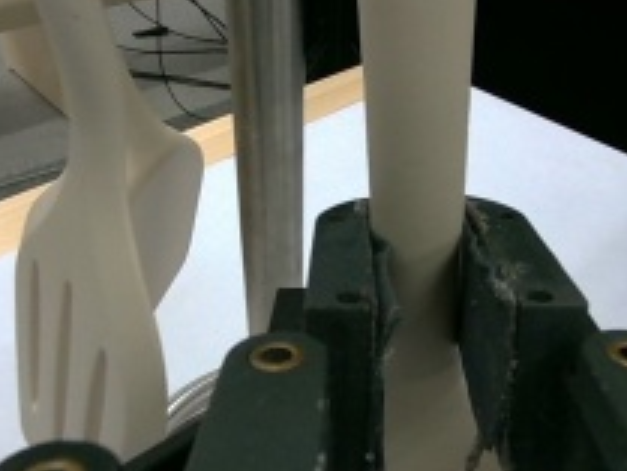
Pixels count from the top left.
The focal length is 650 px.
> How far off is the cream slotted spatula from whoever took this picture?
143 mm
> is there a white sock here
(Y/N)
N
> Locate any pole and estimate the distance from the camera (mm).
265,73, 154 mm
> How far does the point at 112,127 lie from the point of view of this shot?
133 mm
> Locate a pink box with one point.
I can't tell, because I don't see any pink box.
